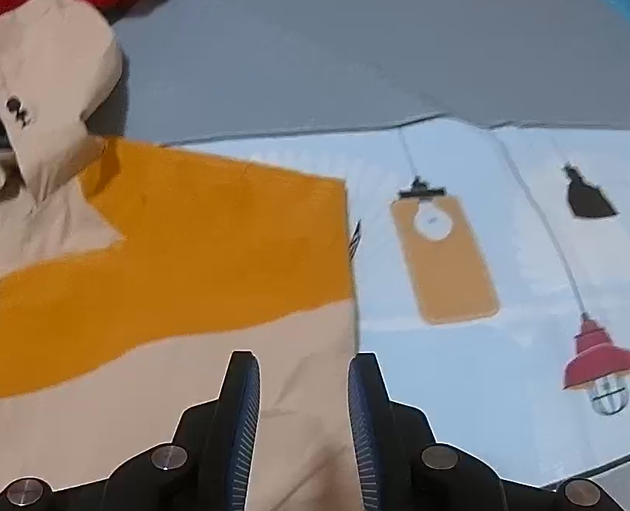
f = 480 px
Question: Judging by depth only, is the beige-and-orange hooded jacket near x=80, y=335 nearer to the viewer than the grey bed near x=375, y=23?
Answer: Yes.

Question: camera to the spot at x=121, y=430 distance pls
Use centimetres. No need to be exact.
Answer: About 25cm.

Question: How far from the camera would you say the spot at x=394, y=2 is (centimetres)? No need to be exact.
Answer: 58cm or so.

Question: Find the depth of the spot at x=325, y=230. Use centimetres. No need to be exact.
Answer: Roughly 34cm.

